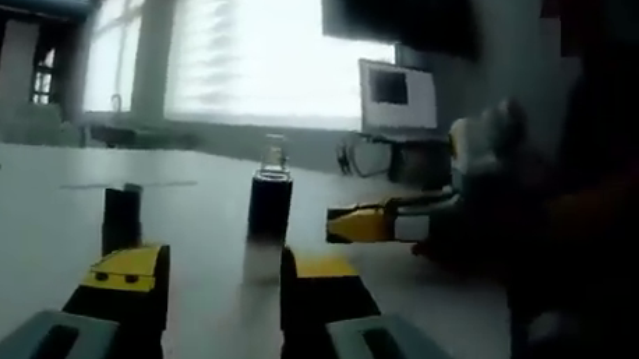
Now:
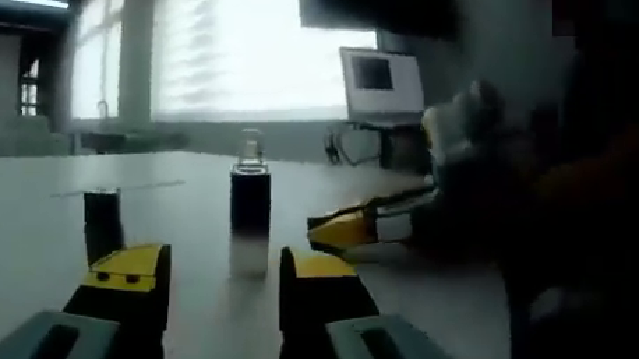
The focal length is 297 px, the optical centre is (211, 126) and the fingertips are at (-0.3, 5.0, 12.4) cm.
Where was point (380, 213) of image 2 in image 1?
[400, 211]
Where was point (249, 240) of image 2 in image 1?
[263, 247]
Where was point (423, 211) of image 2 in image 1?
[443, 215]
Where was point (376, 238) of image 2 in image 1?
[392, 236]
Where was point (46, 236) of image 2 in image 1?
[55, 229]
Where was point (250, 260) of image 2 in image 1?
[263, 266]
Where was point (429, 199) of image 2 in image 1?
[448, 204]
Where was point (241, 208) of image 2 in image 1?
[259, 214]
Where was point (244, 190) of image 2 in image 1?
[264, 196]
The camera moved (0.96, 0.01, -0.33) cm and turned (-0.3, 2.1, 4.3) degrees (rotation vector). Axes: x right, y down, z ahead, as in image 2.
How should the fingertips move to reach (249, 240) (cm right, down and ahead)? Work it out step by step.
Match in image 1: (263, 247)
Lens distortion: too large to triangulate
Estimated depth ≈ 21.4 cm
Right of the camera ≈ 2.8 cm
Down from the camera ≈ 8.7 cm
Offset = (right, down, depth) - fingertips = (2.8, 8.7, 21.4) - (-0.3, 5.0, 12.4) = (3.1, 3.7, 9.0) cm
Between the fingers? no
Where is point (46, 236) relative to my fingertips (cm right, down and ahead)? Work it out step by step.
Match in image 1: (55, 229)
Lens distortion: too large to triangulate
Estimated depth ≈ 27.0 cm
Right of the camera ≈ -17.9 cm
Down from the camera ≈ 11.9 cm
Offset = (right, down, depth) - fingertips = (-17.9, 11.9, 27.0) - (-0.3, 5.0, 12.4) = (-17.6, 6.9, 14.6) cm
Between the fingers? no
